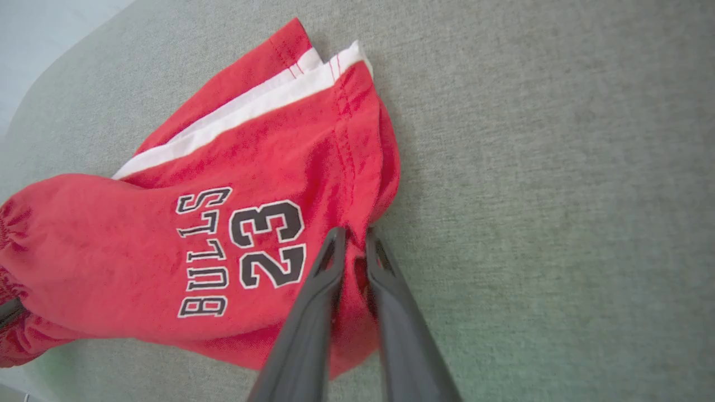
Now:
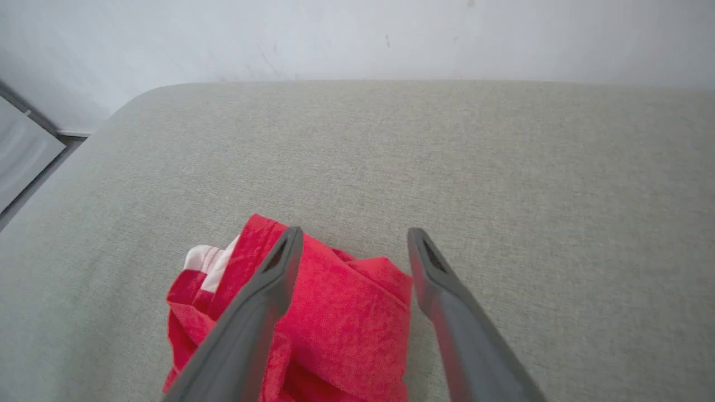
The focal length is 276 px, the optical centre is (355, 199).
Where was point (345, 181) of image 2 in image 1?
[190, 37]
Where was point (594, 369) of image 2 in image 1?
[479, 80]
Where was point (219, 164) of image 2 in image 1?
[83, 95]
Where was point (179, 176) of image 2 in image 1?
[55, 126]
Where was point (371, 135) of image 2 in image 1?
out of view
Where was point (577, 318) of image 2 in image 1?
[449, 35]
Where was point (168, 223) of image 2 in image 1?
[52, 170]
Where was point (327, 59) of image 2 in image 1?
out of view
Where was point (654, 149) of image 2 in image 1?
out of view
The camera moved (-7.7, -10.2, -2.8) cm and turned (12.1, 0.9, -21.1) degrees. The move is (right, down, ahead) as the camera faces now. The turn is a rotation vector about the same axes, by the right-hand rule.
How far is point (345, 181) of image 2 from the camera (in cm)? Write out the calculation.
Match in image 1: (190, 37)
Lens distortion: small
With the camera's turn undone = (190, 37) rotated by (-12.1, -0.9, 21.1) degrees = (255, 63)
Disparity in y = 63 − 181 = -118 px
Pixels from centre = 63 − 199 = -136 px
Depth = (focal length × move down − pixels from centre × move ahead) / disparity = (276 × (-10.2) − (-136) × (-2.8)) / (-118) = (-2815.2 − 380.8) / (-118) = -3196 / (-118) = 27.1 cm
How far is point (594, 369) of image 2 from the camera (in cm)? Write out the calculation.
Match in image 1: (479, 80)
Lens distortion: too large to triangulate
Depth by eye ≈ 15.1 cm
